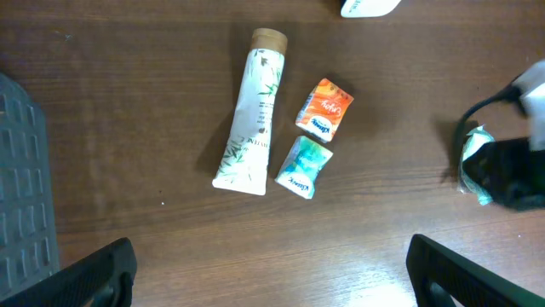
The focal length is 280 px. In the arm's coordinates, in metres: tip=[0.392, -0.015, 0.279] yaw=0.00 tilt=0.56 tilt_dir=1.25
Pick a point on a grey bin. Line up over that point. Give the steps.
Grey bin: pixel (29, 250)
Where the gripper would land: (230, 194)
Offset right in the image ≈ -0.195 m
Offset up in the image ≈ -0.048 m
Image right, in the arm's axes = (cos(yaw), sin(yaw)) = (cos(0.00), sin(0.00)) = (1.000, 0.000)
Image up, in the arm's axes = (-sin(yaw), cos(yaw)) = (0.000, 1.000)
Move = offset right × image right + offset up × image up = -0.195 × (1.000, 0.000) + (-0.048) × (0.000, 1.000) = (-0.195, -0.048) m
New position = tip + move = (0.392, -0.015) + (-0.195, -0.048) = (0.197, -0.063) m
Distance to move = √((-0.195)² + (-0.048)²) = 0.201 m
Lined up before the move (within 0.02 m)? 0.201 ≥ 0.02, so no
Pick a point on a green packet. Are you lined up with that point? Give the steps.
Green packet: pixel (307, 159)
Where the gripper would land: (230, 194)
Offset right in the image ≈ 0.098 m
Offset up in the image ≈ 0.048 m
Image right, in the arm's axes = (cos(yaw), sin(yaw)) = (cos(0.00), sin(0.00)) = (1.000, 0.000)
Image up, in the arm's axes = (-sin(yaw), cos(yaw)) = (0.000, 1.000)
Move = offset right × image right + offset up × image up = 0.098 × (1.000, 0.000) + 0.048 × (0.000, 1.000) = (0.098, 0.048) m
New position = tip + move = (0.392, -0.015) + (0.098, 0.048) = (0.490, 0.033) m
Distance to move = √(0.098² + 0.048²) = 0.109 m
Lined up (within 0.02 m)? 0.109 ≥ 0.02, so no
